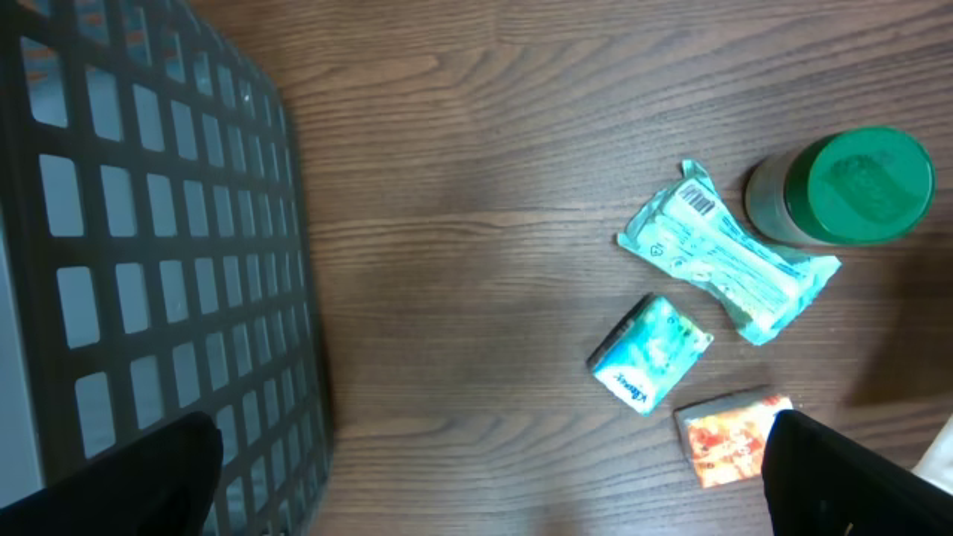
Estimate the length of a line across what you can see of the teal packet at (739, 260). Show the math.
Actual size ≈ 12.3 cm
Opposite edges: (653, 196), (803, 307)
Size in the image = √((803 − 653)² + (307 − 196)²) = 187 px
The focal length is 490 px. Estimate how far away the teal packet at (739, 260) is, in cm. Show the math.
Distance = focal length × actual size / size in the image = 490 × 12.3 / 187 = 32.2 cm
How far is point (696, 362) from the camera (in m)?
0.36
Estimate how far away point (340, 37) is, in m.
0.38
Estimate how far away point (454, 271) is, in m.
0.38
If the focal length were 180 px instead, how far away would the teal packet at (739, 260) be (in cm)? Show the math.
Distance = focal length × actual size / size in the image = 180 × 12.3 / 187 = 11.8 cm
